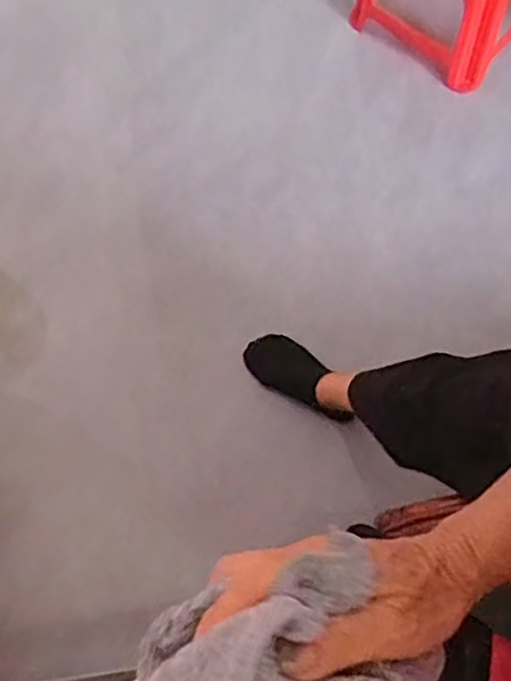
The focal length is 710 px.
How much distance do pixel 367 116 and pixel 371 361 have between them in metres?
0.474

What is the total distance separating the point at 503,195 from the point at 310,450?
0.555 meters

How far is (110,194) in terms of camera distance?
4.209 feet

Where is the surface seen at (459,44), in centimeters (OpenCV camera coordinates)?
(36.2, -52.5, 122.3)

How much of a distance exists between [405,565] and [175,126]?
1.091 meters

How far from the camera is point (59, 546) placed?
1.171m

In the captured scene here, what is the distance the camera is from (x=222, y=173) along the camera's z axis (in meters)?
1.170

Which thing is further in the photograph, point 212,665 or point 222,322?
point 222,322

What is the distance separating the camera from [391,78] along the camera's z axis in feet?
4.241

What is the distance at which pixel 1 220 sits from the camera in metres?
1.325

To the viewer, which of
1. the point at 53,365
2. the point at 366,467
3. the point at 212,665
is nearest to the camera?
the point at 212,665

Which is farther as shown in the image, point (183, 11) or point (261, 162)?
point (183, 11)

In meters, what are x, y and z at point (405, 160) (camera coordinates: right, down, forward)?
(0.276, -0.329, 1.274)

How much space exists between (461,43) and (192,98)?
19.43 inches

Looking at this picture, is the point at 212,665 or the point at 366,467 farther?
the point at 366,467

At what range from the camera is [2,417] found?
1217 mm

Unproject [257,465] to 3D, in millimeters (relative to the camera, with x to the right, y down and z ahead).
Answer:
(4, 202, 1155)

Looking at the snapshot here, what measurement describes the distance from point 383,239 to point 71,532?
2.345ft

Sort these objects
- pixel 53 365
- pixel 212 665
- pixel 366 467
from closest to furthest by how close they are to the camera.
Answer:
1. pixel 212 665
2. pixel 366 467
3. pixel 53 365

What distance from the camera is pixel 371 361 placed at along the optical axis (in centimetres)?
117.4

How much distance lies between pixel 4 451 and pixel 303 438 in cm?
50.2

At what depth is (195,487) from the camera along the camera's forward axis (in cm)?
116.3

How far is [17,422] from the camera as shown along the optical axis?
3.976 ft
